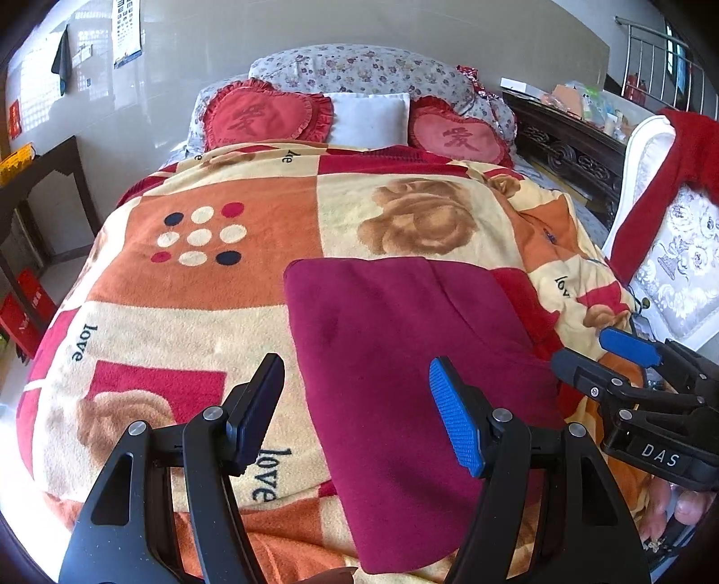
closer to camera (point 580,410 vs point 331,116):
Point 580,410.
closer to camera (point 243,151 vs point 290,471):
Point 290,471.
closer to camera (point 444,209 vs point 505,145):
Point 444,209.
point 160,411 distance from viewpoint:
19.2 cm.
